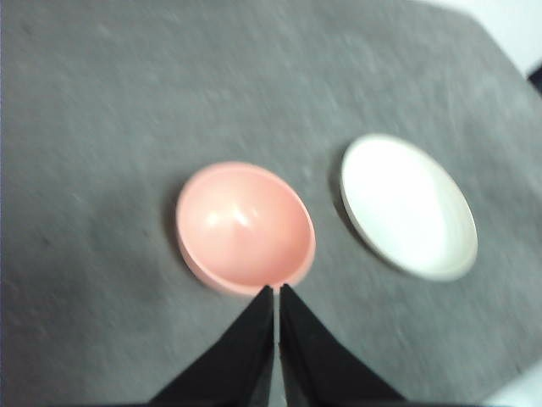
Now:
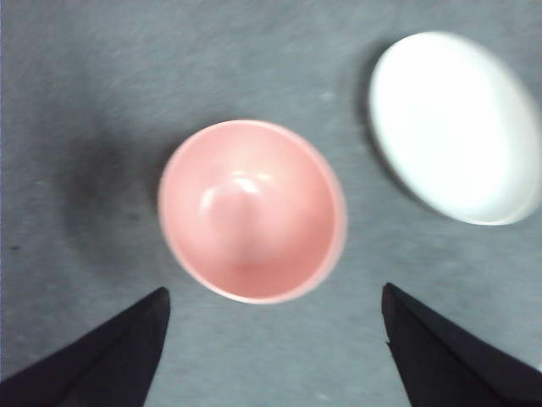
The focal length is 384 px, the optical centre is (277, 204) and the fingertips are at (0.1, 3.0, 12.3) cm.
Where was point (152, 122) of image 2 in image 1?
[173, 169]
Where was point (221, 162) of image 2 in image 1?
[224, 198]
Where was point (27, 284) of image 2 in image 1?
[50, 271]
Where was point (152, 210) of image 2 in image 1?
[162, 231]
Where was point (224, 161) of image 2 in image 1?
[227, 197]
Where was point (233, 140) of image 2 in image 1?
[236, 181]
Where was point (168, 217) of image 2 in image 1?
[182, 225]
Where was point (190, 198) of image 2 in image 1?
[199, 218]
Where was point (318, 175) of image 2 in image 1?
[298, 213]
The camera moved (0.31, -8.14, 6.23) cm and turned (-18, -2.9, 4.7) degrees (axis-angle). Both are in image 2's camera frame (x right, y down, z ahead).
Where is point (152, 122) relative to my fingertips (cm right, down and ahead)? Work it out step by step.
Same point in image 1: (173, 169)
Lens distortion: small
Corrected for the turn = (173, 169) rotated by (18, 2.9, -4.7) degrees = (179, 50)
Parallax in y = 50 - 122 = -72 px
Pixels from centre = 50 - 204 = -154 px
Depth = (focal length * move down - pixels from centre * move ahead) / parallax = (384 * (-8.14) - (-154) * 6.23) / (-72) = (-3125.76 - (-959.42)) / (-72) = -2166.34 / (-72) = 30.1 cm
Right of the camera = (x - centre x) * depth / focal length = (152 - 277) * 30.1 / 384 = -9.8 cm
Down from the camera = (y - centre y) * depth / focal length = (122 - 204) * 30.1 / 384 = -6.4 cm
Offset = (right, down, depth) - fingertips = (-9.8, -6.4, 30.1) - (0.1, 3.0, 12.3) = (-9.9, -9.4, 17.8) cm
Between the fingers? no
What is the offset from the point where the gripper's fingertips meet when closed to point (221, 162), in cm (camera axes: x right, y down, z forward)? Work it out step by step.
Same point in image 1: (224, 198)
Lens distortion: small
Corrected for the turn = (224, 198) rotated by (18, 2.9, -4.7) degrees = (236, 77)
Parallax in y = 77 - 162 = -85 px
Pixels from centre = 77 - 204 = -127 px
Depth = (focal length * move down - pixels from centre * move ahead) / parallax = (384 * (-8.14) - (-127) * 6.23) / (-85) = (-3125.76 - (-791.21)) / (-85) = -2334.55 / (-85) = 27.5 cm
Right of the camera = (x - centre x) * depth / focal length = (221 - 277) * 27.5 / 384 = -4.0 cm
Down from the camera = (y - centre y) * depth / focal length = (162 - 204) * 27.5 / 384 = -3.0 cm
Offset = (right, down, depth) - fingertips = (-4.0, -3.0, 27.5) - (0.1, 3.0, 12.3) = (-4.1, -6.0, 15.2) cm
Between the fingers? no
